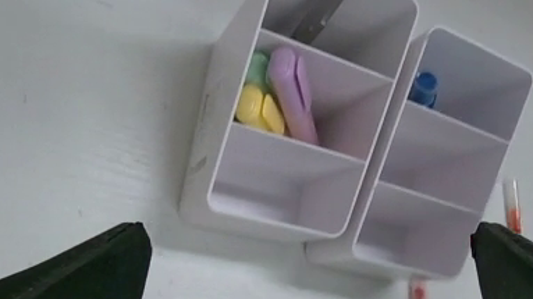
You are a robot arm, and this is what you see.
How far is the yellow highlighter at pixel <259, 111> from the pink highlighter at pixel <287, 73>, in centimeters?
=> 2.7 centimeters
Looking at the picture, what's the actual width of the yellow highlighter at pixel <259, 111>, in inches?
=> 0.8 inches
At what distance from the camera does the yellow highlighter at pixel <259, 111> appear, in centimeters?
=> 31.1 centimeters
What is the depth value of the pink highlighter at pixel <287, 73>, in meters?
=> 0.305 meters
